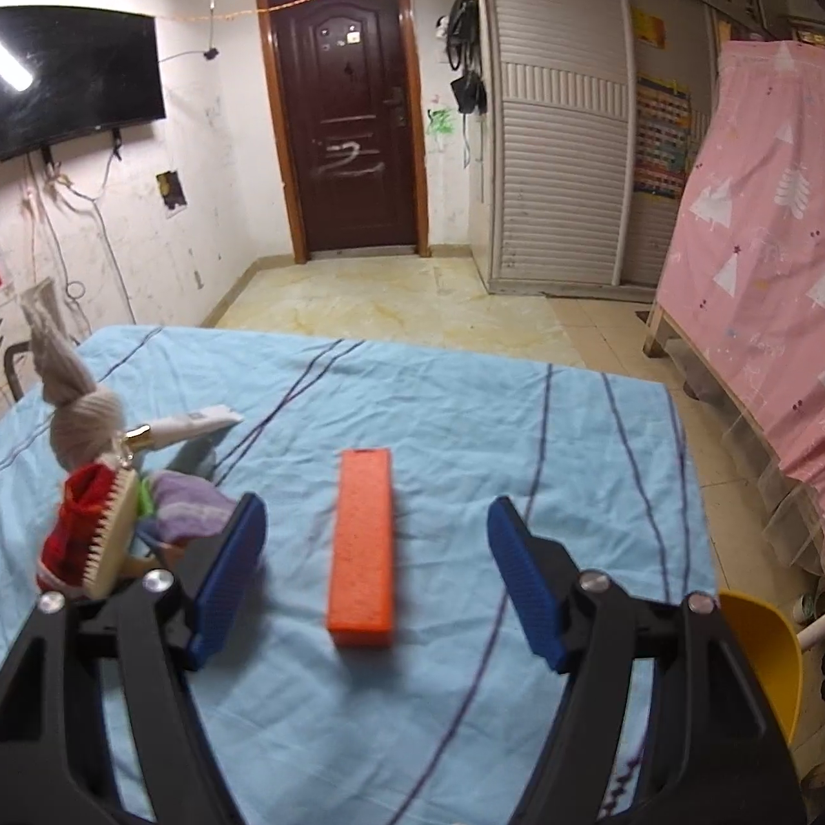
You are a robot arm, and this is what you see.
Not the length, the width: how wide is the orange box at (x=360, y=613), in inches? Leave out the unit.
1
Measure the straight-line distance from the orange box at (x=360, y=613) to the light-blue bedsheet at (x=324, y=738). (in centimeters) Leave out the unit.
6
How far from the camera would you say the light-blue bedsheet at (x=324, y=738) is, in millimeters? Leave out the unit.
109
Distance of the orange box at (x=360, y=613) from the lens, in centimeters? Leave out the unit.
13
